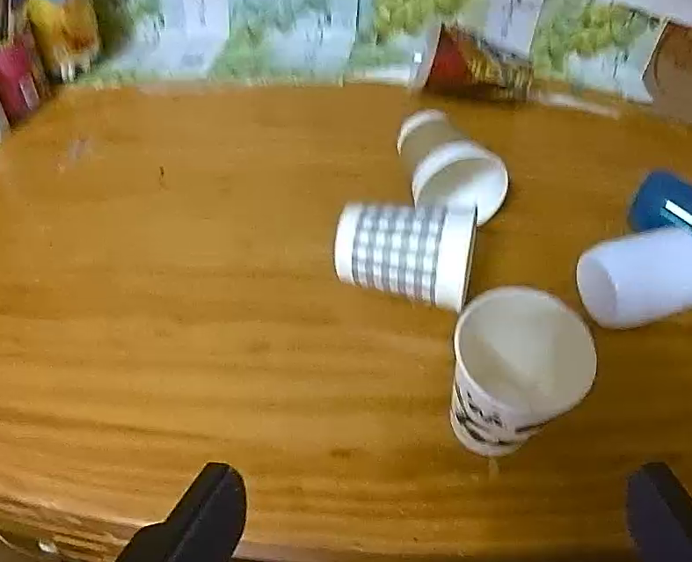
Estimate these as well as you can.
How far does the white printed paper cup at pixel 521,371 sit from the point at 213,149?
Approximately 0.345 metres.
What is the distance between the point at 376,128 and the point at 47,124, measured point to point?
About 0.363 metres apart.
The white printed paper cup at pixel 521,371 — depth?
I'd estimate 0.255 metres.
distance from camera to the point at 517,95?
I'd say 0.494 metres.
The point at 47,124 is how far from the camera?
That's 0.517 metres.
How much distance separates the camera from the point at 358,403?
Maybe 0.325 metres.
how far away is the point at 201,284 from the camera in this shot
Estimated at 0.381 metres.
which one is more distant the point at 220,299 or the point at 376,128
The point at 376,128 is the farther one.
